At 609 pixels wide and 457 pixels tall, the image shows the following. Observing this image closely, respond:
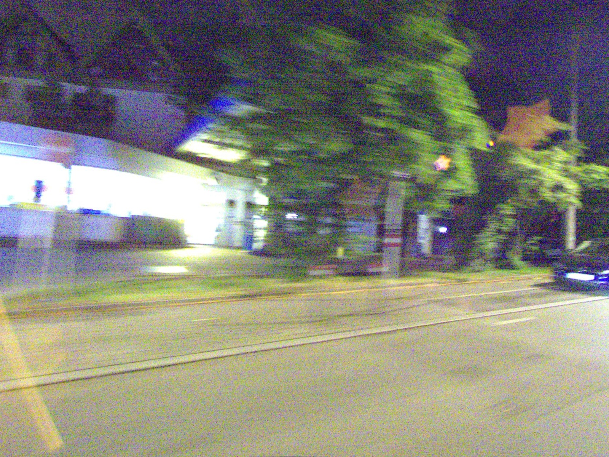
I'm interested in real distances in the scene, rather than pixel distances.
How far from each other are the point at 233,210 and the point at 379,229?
45.8 feet

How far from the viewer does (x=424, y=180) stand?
8856 mm

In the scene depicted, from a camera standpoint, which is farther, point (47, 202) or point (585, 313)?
point (47, 202)

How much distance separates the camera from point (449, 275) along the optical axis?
11396mm

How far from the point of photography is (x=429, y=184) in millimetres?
8776

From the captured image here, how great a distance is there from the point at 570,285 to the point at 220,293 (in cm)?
973

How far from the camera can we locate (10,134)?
43.0ft

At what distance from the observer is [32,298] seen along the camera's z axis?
245 inches

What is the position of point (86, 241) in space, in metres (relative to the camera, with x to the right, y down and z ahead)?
(-8.49, 0.49, 14.32)

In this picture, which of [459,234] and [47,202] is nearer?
[459,234]

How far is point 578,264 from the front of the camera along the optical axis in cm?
1035

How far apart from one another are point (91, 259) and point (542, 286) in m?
13.0

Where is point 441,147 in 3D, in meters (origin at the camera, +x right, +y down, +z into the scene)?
(3.16, -1.80, 8.77)

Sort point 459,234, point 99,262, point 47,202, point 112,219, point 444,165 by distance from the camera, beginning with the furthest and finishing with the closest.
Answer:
1. point 112,219
2. point 47,202
3. point 459,234
4. point 99,262
5. point 444,165

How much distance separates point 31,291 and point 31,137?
942cm

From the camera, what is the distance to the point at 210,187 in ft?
69.3

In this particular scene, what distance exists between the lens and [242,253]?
50.2 ft

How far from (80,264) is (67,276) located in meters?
1.67

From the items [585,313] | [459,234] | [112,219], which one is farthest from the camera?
[112,219]

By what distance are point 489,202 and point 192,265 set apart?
9.43 metres

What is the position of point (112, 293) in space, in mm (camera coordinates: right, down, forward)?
(-3586, 1156, 6873)

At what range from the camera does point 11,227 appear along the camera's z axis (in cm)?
1403

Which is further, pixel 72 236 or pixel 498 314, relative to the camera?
pixel 72 236
